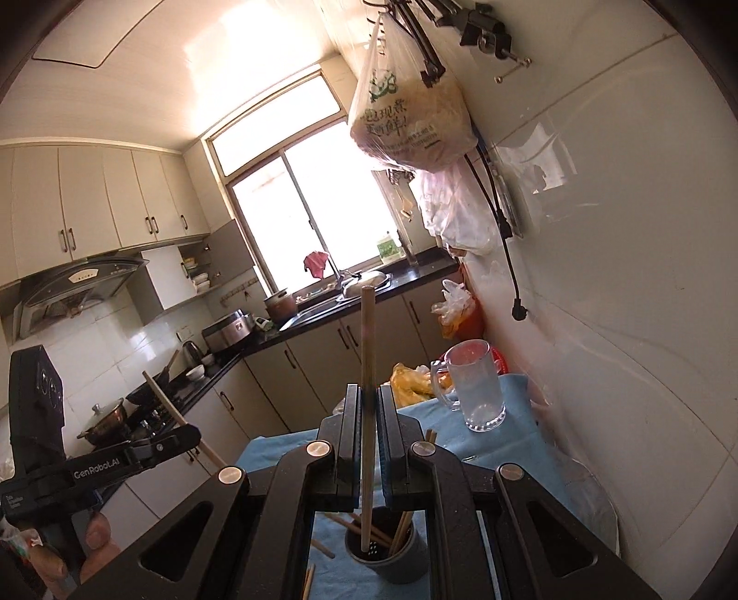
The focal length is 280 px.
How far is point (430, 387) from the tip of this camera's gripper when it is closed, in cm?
82.6

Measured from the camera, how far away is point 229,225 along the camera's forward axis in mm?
1994

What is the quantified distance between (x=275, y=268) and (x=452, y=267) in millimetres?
1423

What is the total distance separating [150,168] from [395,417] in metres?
2.37

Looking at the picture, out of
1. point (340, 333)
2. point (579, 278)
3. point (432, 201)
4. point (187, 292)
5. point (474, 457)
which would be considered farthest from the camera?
point (187, 292)

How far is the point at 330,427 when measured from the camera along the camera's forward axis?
3.48 inches

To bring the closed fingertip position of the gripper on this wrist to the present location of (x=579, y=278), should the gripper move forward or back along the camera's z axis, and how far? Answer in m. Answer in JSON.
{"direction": "forward", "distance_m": 0.180}

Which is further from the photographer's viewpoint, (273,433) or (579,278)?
(273,433)

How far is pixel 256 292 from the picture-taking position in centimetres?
215.0

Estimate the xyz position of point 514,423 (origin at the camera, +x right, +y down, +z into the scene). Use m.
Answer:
(0.265, 0.182, 0.420)

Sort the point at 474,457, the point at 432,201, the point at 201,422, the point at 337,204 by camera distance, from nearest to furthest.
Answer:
the point at 474,457
the point at 432,201
the point at 201,422
the point at 337,204

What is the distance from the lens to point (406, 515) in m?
0.24

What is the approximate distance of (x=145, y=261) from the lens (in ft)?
4.01

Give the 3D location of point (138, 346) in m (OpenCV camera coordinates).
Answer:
(-1.494, 0.181, 1.438)

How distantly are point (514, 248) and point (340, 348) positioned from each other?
1.22 meters

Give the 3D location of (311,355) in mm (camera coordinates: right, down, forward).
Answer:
(-310, 216, 1649)

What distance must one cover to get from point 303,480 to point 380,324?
147.5cm

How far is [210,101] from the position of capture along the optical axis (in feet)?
4.63

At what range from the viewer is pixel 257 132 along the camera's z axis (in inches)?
72.18

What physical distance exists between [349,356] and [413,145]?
1314 mm

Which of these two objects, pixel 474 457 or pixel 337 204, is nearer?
pixel 474 457

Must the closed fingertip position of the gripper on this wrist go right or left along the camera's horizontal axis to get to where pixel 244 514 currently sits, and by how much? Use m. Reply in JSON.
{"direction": "left", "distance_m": 0.033}

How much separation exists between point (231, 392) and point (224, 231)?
4.248 ft

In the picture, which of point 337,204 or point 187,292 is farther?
point 337,204

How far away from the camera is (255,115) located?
5.849 ft

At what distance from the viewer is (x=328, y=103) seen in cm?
171.2

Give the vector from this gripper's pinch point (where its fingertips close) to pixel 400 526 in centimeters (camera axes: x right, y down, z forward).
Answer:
(3.9, 19.0, 11.7)
